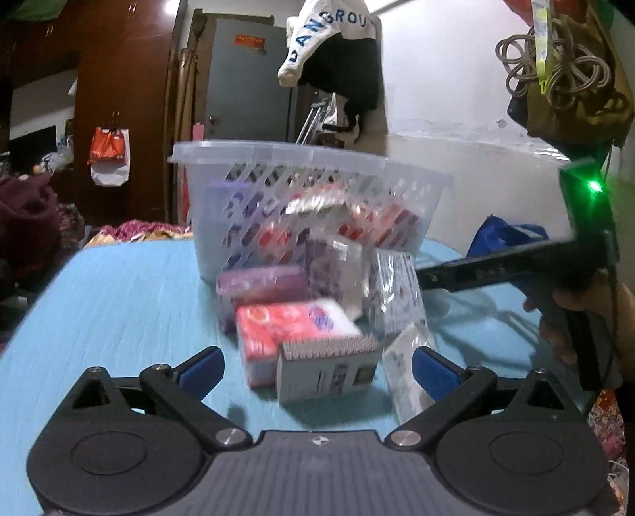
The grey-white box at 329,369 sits 15 cm from the camera.
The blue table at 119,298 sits 23 cm from the camera.
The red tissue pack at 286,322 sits 19 cm from the camera.
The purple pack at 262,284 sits 21 cm from the camera.
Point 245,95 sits 216 cm from the camera.
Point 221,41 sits 181 cm from the camera.
